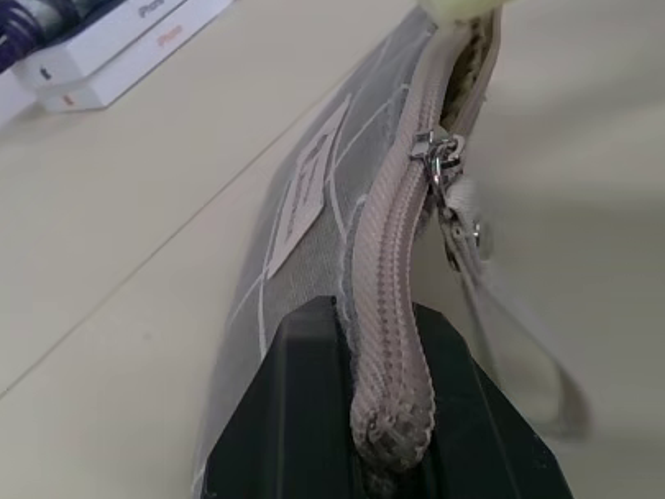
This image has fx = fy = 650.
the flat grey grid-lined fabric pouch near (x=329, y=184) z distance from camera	0.136 metres.
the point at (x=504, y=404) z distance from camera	0.067 metres.
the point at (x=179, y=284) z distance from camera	0.260 metres.
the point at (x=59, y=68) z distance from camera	0.470 metres.
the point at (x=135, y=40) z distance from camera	0.495 metres.
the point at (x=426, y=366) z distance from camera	0.068 metres.
